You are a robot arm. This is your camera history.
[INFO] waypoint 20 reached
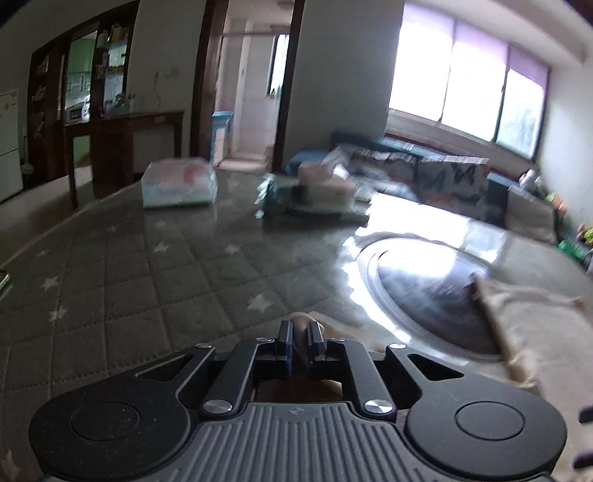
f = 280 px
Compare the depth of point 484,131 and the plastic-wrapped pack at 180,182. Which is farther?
Point 484,131.
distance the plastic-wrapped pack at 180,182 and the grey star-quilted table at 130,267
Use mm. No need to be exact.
~197 mm.
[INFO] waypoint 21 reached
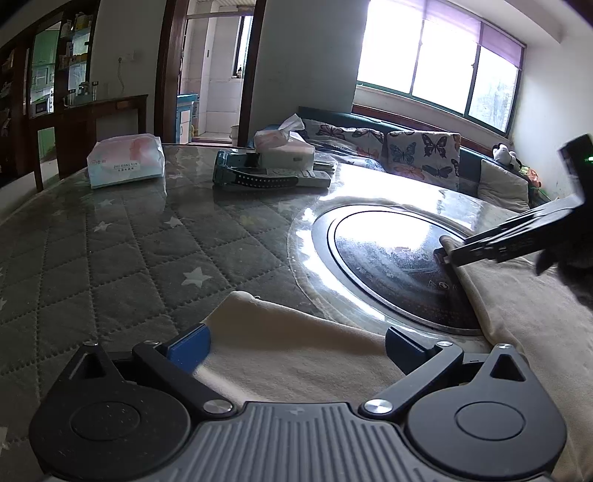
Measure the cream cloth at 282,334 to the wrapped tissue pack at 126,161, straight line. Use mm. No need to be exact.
~358 mm.
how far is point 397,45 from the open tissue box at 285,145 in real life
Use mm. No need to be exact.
~2774 mm.
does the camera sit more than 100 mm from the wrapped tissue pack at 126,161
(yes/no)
Yes.
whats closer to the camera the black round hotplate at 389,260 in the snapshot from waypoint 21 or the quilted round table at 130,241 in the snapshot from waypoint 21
The quilted round table.
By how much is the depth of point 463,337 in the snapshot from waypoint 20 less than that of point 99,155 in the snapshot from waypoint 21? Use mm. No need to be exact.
75 mm.
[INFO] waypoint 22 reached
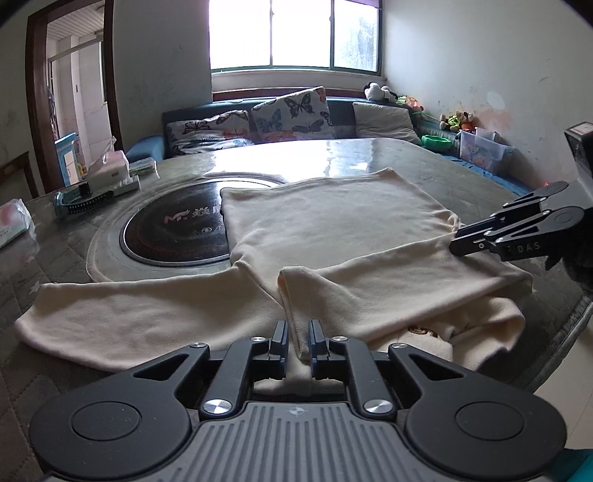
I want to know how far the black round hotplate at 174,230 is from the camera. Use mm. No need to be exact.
~310 mm.
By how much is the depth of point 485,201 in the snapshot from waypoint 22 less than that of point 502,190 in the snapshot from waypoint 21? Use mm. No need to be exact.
1390 mm.
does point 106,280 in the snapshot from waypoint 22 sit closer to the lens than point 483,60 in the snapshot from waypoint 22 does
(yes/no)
Yes.
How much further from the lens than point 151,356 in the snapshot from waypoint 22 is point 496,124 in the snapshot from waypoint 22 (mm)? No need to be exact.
~1429 mm.
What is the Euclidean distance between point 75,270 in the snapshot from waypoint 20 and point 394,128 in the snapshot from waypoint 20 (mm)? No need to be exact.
~2809 mm.
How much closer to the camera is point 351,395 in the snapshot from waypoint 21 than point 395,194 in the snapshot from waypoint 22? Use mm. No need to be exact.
228 mm.
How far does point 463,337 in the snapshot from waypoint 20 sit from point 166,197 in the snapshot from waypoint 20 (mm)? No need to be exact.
~460 mm.
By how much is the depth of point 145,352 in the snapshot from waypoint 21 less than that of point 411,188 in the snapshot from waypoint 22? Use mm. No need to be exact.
299 mm.
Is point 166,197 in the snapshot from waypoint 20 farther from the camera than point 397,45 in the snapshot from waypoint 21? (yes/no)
No.
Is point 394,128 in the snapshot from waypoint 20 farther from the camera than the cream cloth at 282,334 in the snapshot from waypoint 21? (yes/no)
Yes.
